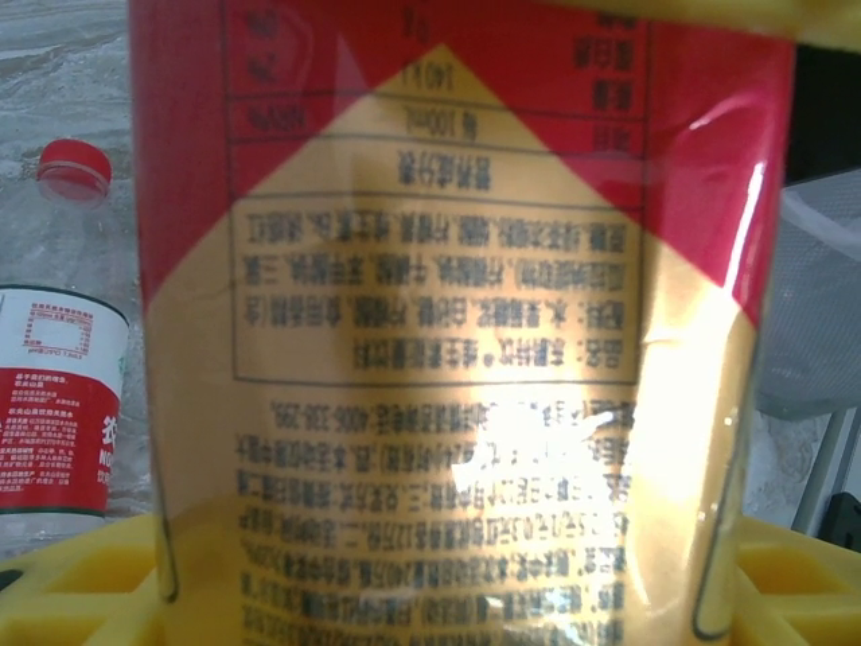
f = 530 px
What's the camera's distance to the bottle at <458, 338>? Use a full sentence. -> The bottle at <458, 338> is at a depth of 4.8 centimeters.
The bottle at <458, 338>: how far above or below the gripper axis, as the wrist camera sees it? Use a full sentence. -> In the gripper's frame, the bottle at <458, 338> sits relative to its pointing line, up or down, at 5.0 centimeters up.
